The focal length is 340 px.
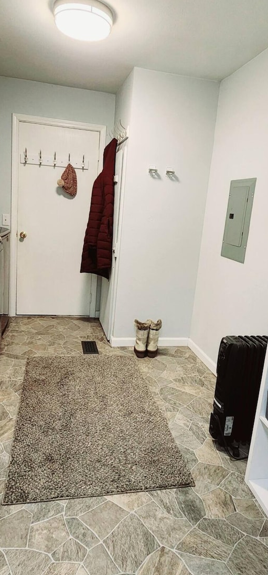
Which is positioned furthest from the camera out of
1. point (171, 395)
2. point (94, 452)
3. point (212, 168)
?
point (212, 168)

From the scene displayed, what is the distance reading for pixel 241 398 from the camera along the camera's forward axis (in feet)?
6.34

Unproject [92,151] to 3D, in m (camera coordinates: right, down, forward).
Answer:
(-0.44, -1.44, 3.58)

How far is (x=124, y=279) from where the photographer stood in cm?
313

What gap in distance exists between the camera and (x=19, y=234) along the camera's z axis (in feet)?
11.8

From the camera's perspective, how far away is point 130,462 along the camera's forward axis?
1.84 meters

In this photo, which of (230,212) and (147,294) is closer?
(230,212)

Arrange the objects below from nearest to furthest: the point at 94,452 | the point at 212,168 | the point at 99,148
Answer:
the point at 94,452
the point at 212,168
the point at 99,148

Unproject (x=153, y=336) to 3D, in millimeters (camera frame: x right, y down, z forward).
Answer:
(180, 440, 3117)

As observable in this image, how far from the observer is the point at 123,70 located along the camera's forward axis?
9.21ft

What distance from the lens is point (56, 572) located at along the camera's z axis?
1.29 m

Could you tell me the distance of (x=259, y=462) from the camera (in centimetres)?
175

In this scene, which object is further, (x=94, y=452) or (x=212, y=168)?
(x=212, y=168)

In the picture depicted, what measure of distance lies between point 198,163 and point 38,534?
9.21ft

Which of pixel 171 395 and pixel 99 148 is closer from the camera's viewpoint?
pixel 171 395

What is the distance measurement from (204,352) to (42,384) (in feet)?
4.70

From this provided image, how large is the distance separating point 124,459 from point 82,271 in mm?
2003

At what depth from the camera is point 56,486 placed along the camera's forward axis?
5.41ft

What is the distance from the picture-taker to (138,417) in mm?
2225

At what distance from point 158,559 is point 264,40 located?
2816 millimetres

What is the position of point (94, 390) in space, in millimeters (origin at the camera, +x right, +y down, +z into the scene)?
(-288, 742, 2504)

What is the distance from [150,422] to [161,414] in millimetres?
125

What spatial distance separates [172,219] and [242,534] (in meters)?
2.31
